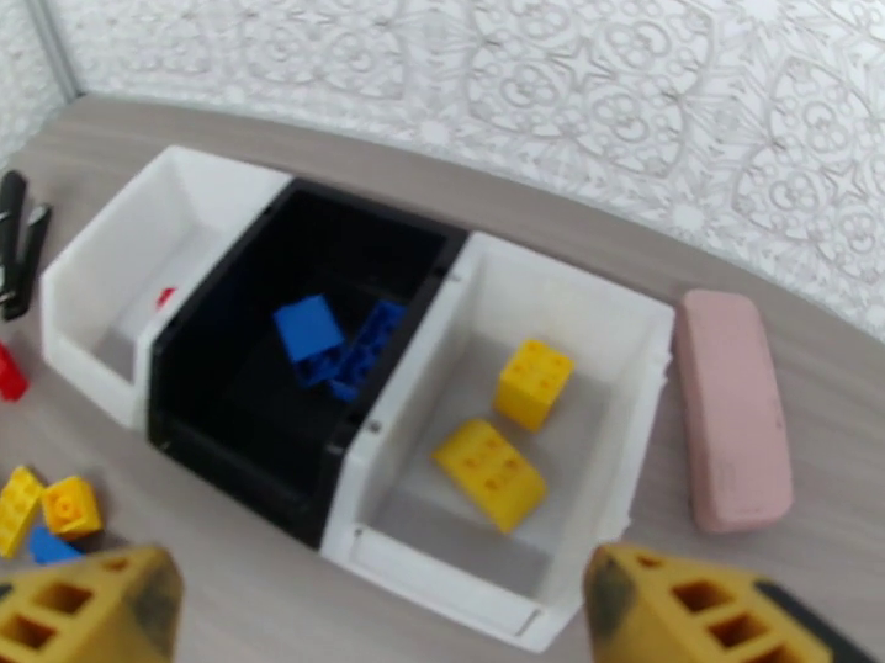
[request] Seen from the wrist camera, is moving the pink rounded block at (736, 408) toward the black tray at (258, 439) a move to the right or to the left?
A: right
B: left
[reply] B
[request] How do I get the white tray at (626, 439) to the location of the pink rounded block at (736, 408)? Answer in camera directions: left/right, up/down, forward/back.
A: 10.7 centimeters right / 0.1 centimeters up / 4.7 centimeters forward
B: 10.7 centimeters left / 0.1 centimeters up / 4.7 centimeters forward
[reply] A
